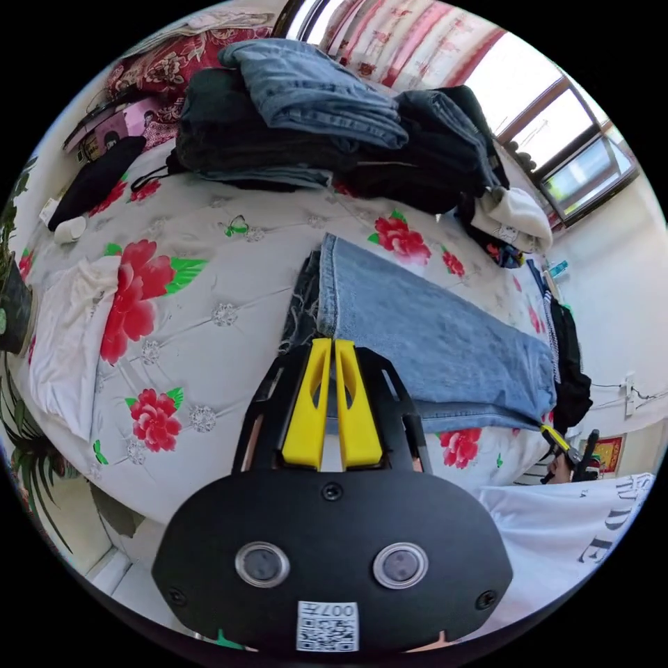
more distant of the spot at x=408, y=172 / the spot at x=275, y=266 ... The spot at x=408, y=172
further back: the spot at x=360, y=424 or the spot at x=354, y=191 ... The spot at x=354, y=191
depth reading for the spot at x=275, y=287 ... 10.8 in
